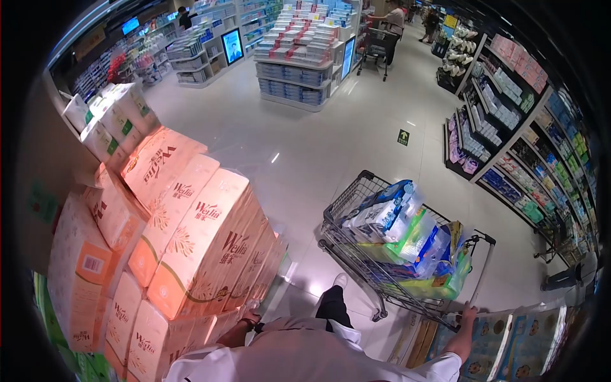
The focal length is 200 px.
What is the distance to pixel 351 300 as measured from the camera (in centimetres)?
139.5

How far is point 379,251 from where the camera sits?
0.676 m

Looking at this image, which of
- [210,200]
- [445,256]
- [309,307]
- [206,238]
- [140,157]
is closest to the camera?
[206,238]

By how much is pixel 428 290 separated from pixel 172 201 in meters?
0.942

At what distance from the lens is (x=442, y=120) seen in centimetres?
230.8

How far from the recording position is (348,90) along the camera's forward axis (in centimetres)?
245.9

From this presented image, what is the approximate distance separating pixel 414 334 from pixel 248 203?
152.6cm

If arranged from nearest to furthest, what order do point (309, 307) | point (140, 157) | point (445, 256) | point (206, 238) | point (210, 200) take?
1. point (206, 238)
2. point (210, 200)
3. point (140, 157)
4. point (445, 256)
5. point (309, 307)

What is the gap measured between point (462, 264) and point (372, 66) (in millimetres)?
3620

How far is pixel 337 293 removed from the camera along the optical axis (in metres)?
1.235

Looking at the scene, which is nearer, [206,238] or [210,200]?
[206,238]

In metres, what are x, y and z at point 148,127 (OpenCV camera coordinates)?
(-0.578, -0.255, 0.474)

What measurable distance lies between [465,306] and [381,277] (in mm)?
451

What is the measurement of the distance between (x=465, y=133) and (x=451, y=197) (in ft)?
2.525

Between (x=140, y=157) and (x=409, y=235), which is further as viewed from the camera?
(x=409, y=235)

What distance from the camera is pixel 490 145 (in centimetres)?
137.5

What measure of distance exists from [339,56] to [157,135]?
7.587ft

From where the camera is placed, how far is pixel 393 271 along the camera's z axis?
73.4 cm

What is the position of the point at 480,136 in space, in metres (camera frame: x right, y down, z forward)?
(1.785, -0.673, 1.430)

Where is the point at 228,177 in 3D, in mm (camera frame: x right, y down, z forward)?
(-176, -47, 381)

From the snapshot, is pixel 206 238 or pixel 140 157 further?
pixel 140 157

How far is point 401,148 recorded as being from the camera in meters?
2.067

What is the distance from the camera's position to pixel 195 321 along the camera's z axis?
1.118 feet
